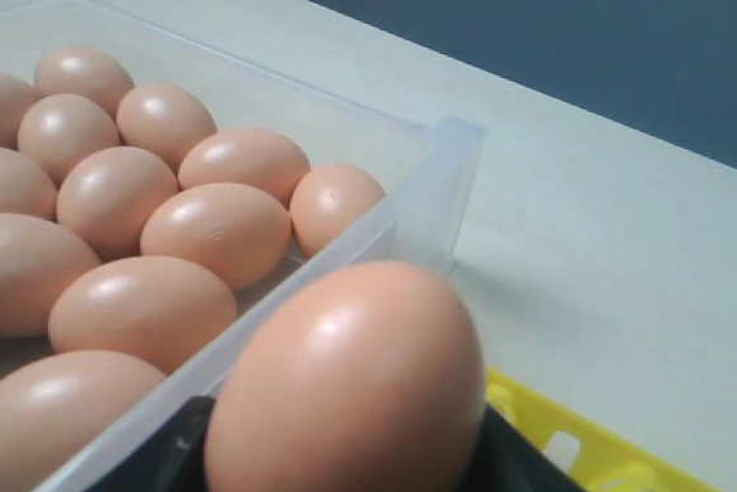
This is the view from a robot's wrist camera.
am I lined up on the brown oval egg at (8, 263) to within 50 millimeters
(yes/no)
no
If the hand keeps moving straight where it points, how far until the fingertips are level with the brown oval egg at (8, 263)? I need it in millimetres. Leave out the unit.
95
